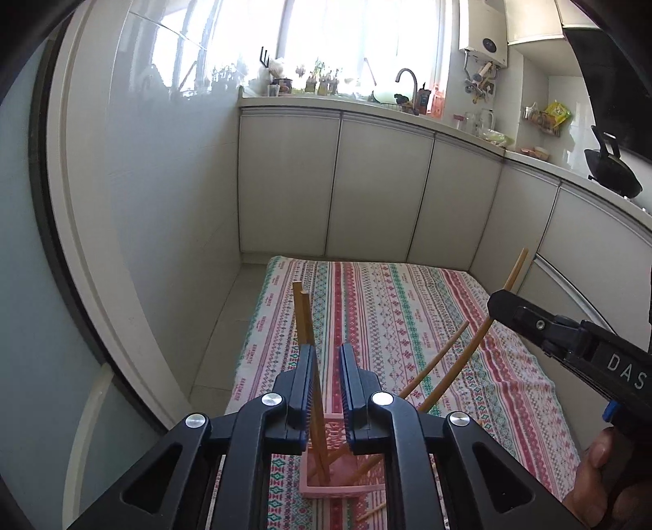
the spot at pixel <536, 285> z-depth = 753 millimeters
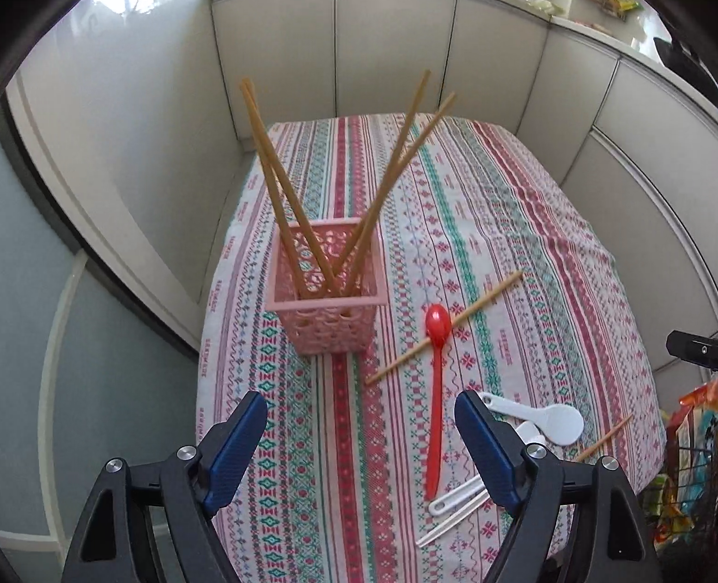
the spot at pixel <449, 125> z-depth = 542 millimeters
